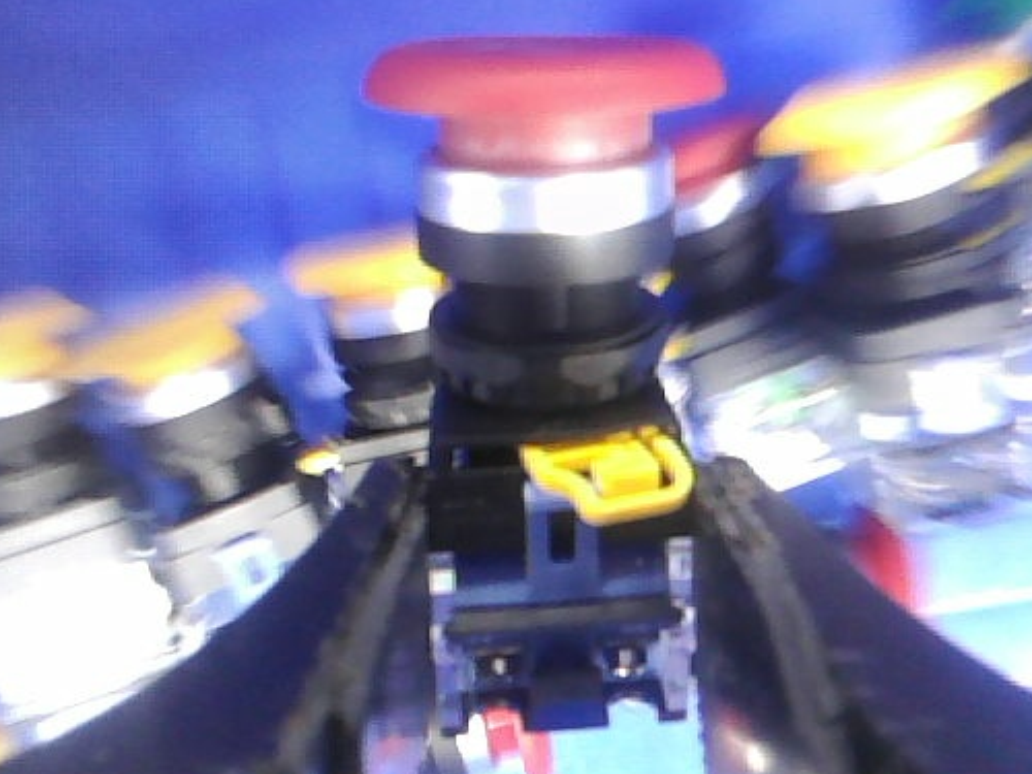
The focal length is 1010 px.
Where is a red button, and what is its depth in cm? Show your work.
Position in the image: (527, 104)
Edges: (376, 105), (694, 105)
Span in the image = 694 - 376 = 318 px
True span ≈ 3.4 cm
Distance from the camera = focal length * true span / span in the image = 1010 * 3.4 / 318 = 10.8 cm
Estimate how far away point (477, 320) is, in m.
0.117
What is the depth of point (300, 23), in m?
0.215
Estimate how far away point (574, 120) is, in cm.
10.6
